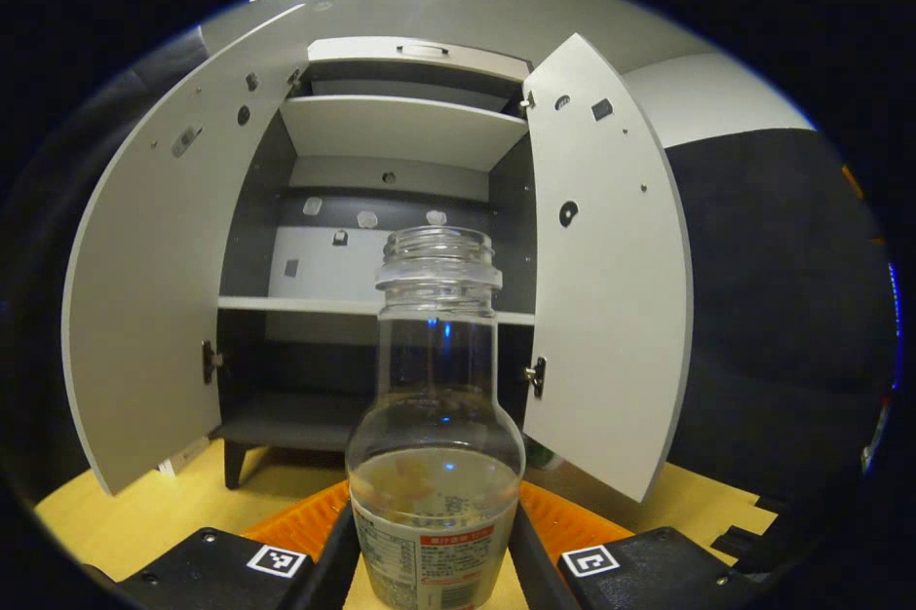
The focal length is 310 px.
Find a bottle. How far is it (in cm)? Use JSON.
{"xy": [437, 456], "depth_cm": 8.3}
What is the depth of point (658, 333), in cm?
21.9
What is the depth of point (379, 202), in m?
0.638
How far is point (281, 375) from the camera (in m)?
0.596
